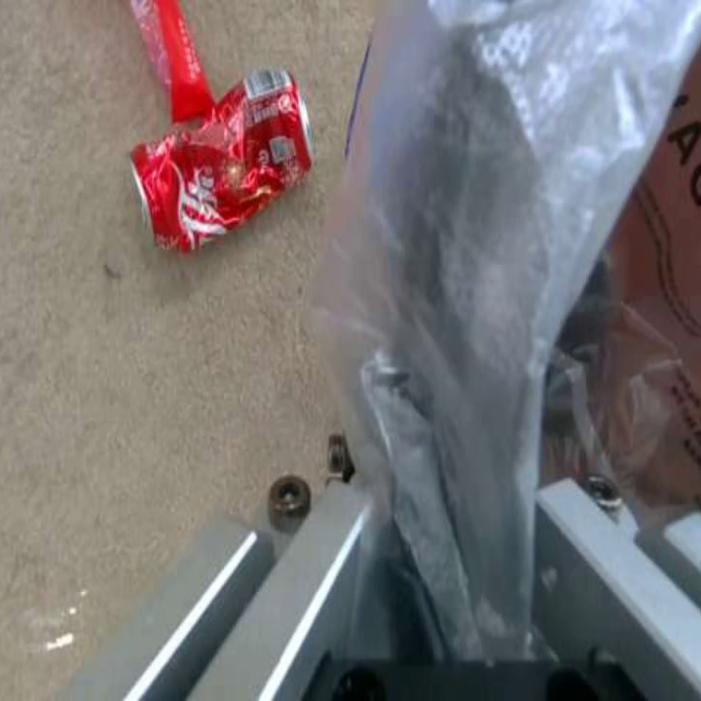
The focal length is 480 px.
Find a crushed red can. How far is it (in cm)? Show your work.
Pixel: (209, 173)
Endpoints: (144, 214), (306, 111)
Size in the image = sqrt((306 - 144)**2 + (214 - 111)**2) = 192 px
True size ~ 12.9 cm
Distance from the camera = focal length * true size / size in the image = 480 * 12.9 / 192 = 32.2 cm
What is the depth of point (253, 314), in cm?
37.5
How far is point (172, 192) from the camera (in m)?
0.330
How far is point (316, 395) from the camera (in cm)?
39.0
